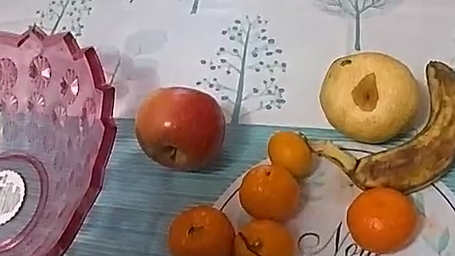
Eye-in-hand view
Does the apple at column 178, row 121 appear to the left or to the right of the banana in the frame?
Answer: left
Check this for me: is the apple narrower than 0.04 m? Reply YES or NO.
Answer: NO
